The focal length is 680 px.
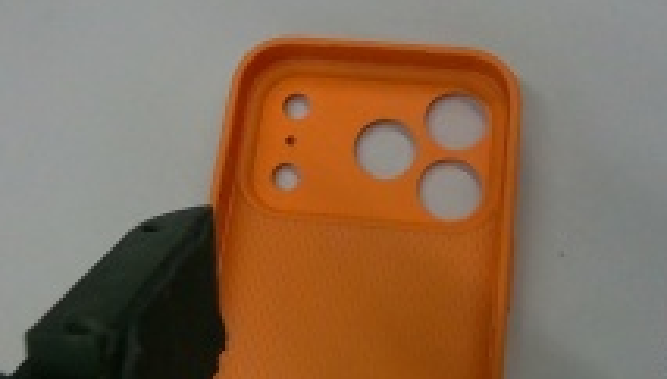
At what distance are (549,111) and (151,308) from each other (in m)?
0.133

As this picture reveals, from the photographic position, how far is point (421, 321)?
0.165 metres

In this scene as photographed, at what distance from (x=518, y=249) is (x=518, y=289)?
0.034 feet

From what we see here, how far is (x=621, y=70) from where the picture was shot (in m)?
0.180

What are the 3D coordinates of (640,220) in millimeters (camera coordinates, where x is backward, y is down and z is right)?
(-166, 8, 78)

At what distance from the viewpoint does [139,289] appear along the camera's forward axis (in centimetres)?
7.7

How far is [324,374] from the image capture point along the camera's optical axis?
166 millimetres

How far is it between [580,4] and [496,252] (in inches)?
3.00

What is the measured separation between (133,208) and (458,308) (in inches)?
3.57

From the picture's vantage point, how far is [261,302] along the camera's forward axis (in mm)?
174

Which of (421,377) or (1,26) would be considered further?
(1,26)

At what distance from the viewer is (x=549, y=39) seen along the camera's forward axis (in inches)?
7.31

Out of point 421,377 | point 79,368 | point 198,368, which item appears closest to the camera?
point 79,368

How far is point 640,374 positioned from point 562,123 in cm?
6.6

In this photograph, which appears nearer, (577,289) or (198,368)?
(198,368)

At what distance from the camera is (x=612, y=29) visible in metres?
0.184

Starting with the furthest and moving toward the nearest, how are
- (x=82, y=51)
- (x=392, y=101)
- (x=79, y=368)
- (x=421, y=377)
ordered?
(x=82, y=51)
(x=392, y=101)
(x=421, y=377)
(x=79, y=368)

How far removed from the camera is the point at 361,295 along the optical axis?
17.0 cm

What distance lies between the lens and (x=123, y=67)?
20.3cm

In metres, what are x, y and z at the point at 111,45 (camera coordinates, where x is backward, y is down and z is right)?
(-0.206, -0.042, -0.064)

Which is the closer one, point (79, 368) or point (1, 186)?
point (79, 368)

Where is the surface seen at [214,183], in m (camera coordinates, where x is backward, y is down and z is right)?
(-0.178, -0.001, -0.030)

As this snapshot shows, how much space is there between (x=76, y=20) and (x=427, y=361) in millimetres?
143
